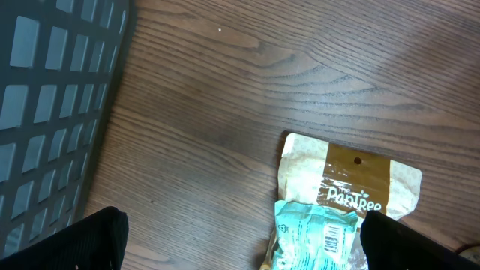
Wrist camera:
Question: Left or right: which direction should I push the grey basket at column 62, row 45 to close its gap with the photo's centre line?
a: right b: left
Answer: a

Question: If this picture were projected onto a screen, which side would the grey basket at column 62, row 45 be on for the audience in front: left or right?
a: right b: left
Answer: b

